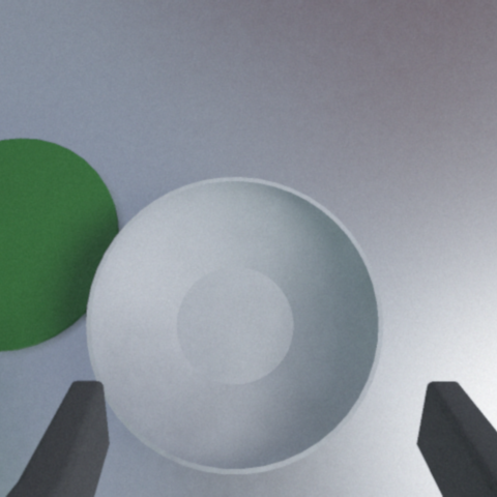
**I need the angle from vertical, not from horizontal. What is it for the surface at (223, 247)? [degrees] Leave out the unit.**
57

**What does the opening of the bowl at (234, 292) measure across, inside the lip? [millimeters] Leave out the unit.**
108

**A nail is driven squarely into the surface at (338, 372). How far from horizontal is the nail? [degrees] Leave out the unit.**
46

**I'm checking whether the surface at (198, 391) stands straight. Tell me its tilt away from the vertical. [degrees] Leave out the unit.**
58

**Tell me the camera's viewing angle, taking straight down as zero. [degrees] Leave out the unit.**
16

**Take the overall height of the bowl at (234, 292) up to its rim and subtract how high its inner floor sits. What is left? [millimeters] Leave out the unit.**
29

